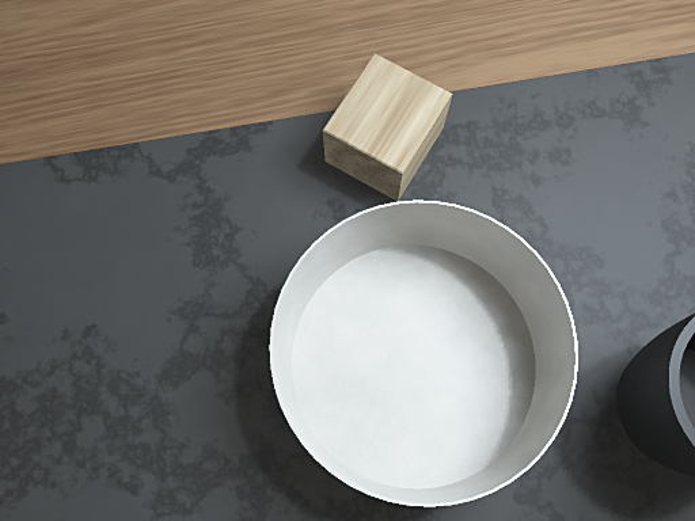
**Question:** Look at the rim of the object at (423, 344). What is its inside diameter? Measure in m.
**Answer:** 0.15 meters.

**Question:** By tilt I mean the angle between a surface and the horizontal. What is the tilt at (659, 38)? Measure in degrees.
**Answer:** 0 deg.

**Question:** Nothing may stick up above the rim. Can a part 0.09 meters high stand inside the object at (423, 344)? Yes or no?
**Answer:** No.

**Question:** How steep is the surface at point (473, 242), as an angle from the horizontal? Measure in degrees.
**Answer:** 84 deg.

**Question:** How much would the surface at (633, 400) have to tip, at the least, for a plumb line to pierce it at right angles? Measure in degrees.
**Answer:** 85 deg.

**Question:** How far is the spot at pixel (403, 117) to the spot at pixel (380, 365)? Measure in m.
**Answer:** 0.14 meters.

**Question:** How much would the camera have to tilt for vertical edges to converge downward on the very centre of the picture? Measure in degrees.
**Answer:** 16 deg.

